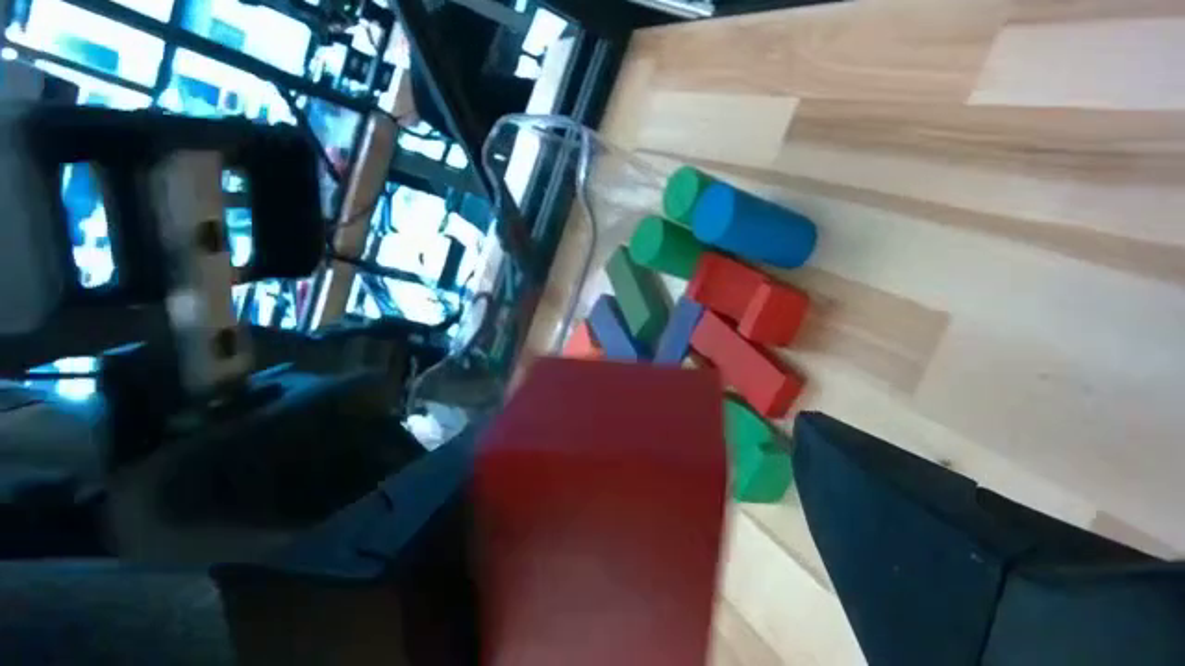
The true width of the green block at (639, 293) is 0.03m.
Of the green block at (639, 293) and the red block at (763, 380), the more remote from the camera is the green block.
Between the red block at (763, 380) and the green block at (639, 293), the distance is 0.12m.
